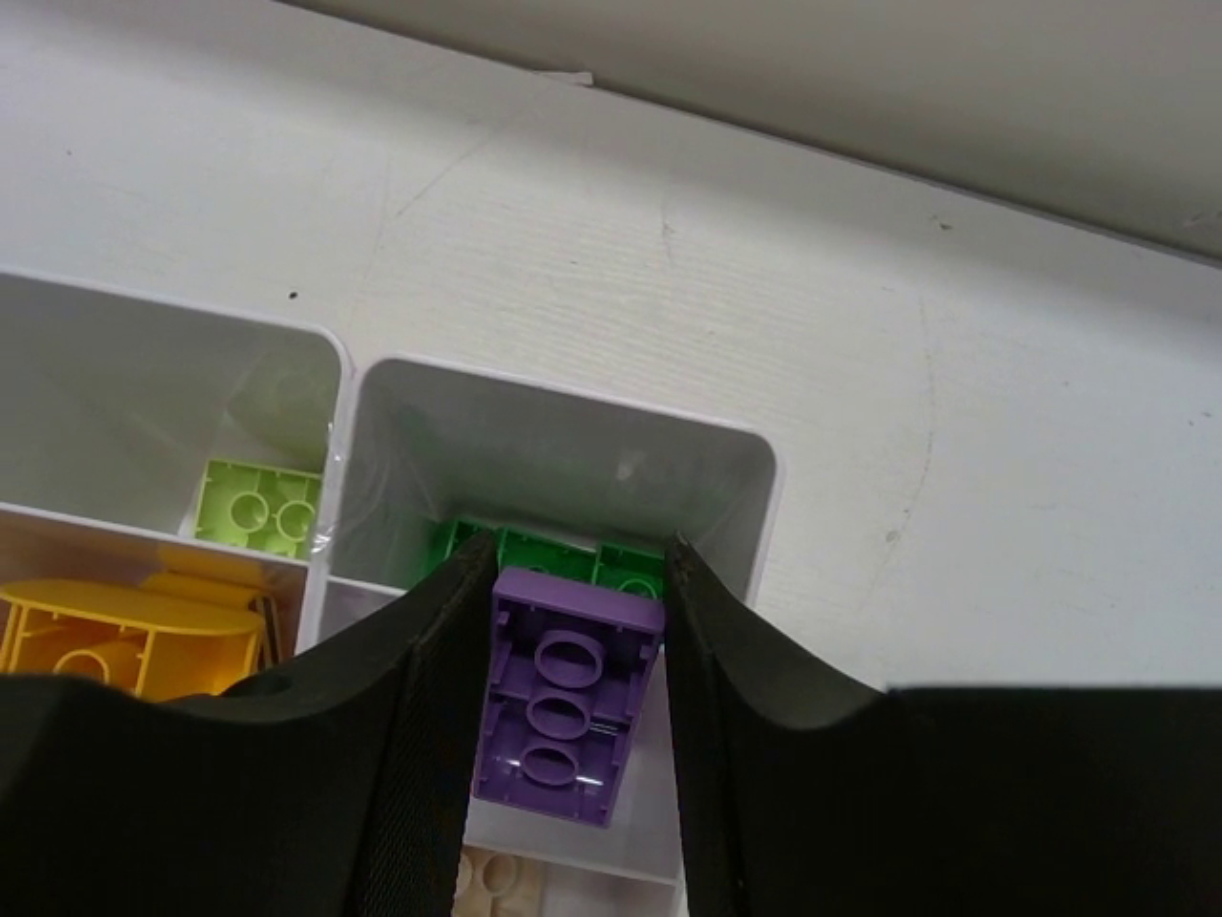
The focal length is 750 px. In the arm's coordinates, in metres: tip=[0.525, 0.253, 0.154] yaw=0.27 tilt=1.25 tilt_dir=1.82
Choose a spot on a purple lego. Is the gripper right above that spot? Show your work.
Purple lego: pixel (575, 644)
Spot straight below the gripper: (571, 646)
Gap right in the picture ≈ -0.001 m
Gap up in the picture ≈ -0.018 m
Picture right, in the arm's axes = (cos(yaw), sin(yaw)) = (cos(0.27), sin(0.27)) = (0.964, 0.267)
Picture up, in the arm's axes = (-sin(yaw), cos(yaw)) = (-0.267, 0.964)
Move = gap right · picture right + gap up · picture up = -0.001 · (0.964, 0.267) + (-0.018) · (-0.267, 0.964) = (0.004, -0.018) m
Goal = tip + move = (0.525, 0.253) + (0.004, -0.018) = (0.529, 0.235) m
Distance to move = √(0.004² + (-0.018)²) = 0.018 m
Lined up (within 0.02 m)? 0.018 < 0.02, so yes
